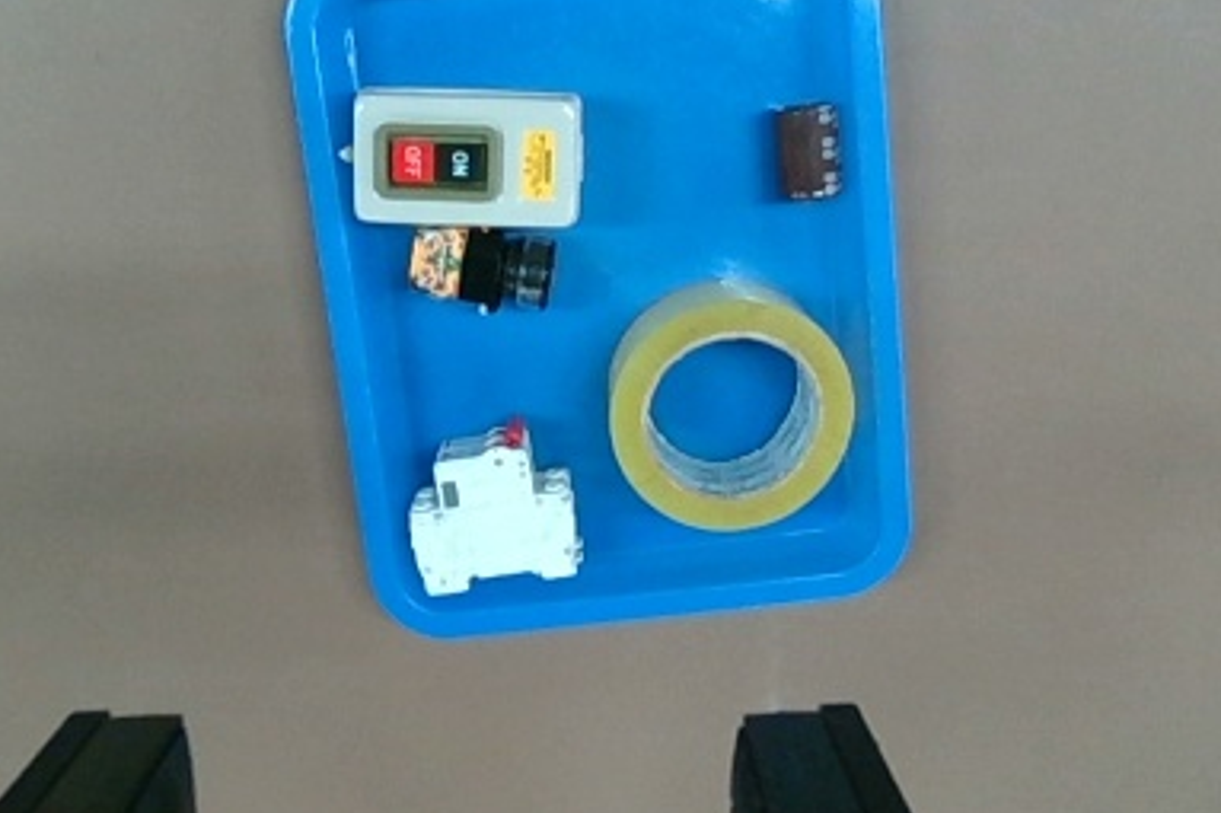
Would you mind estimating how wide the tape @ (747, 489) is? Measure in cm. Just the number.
11.0

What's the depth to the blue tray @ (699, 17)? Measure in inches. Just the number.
22.5

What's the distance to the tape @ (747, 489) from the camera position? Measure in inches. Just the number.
22.8

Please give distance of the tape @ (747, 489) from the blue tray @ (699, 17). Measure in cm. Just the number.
22.1

